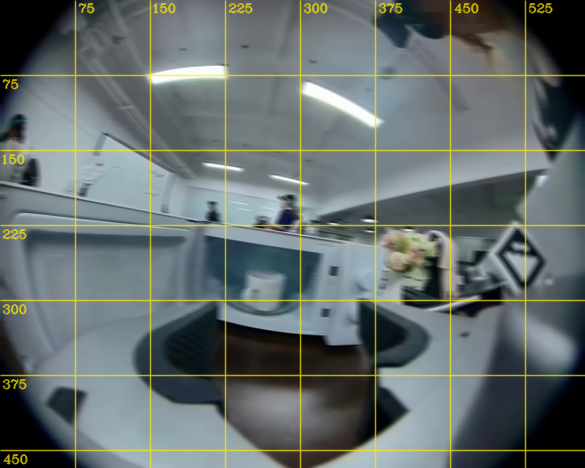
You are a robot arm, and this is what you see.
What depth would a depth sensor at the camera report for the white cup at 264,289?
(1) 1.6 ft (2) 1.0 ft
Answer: 2
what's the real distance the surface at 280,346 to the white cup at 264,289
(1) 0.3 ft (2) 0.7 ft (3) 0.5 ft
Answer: 3
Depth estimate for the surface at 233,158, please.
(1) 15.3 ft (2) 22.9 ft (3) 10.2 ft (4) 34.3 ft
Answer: 1
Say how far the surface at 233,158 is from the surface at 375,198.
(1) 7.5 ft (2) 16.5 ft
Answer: 2
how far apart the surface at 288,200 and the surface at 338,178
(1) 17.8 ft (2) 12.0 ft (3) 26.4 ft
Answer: 2
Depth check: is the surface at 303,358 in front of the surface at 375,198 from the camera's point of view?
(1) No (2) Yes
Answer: 2
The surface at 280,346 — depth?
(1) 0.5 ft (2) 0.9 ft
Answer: 2
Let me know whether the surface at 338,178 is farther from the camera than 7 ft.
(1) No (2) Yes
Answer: 2
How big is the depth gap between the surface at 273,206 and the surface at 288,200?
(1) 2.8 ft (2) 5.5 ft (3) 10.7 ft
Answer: 3
